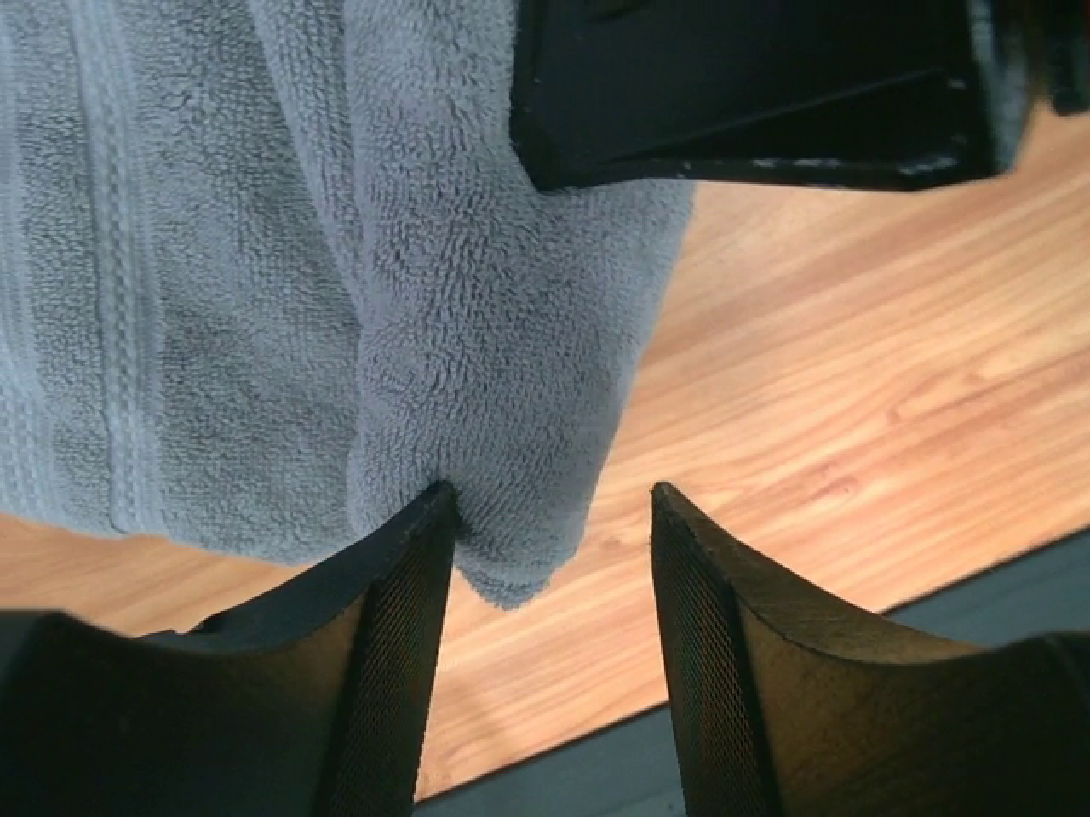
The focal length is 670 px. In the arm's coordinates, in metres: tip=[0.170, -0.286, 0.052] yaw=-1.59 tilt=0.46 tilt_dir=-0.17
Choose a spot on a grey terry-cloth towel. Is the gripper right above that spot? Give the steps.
Grey terry-cloth towel: pixel (297, 298)
Going straight down, the gripper lands at: (551, 504)
Gap right in the picture ≈ -0.056 m
Gap up in the picture ≈ 0.043 m
Picture right, in the arm's axes = (cos(yaw), sin(yaw)) = (cos(-1.59), sin(-1.59)) = (-0.019, -1.000)
Picture up, in the arm's axes = (-sin(yaw), cos(yaw)) = (1.000, -0.019)
Move = gap right * picture right + gap up * picture up = -0.056 * (-0.019, -1.000) + 0.043 * (1.000, -0.019) = (0.044, 0.055) m
Target = tip + move = (0.170, -0.286) + (0.044, 0.055) = (0.214, -0.231) m
Distance to move = sqrt(0.044^2 + 0.055^2) = 0.070 m
Lined up (within 0.02 m)? 0.070 >= 0.02, so no
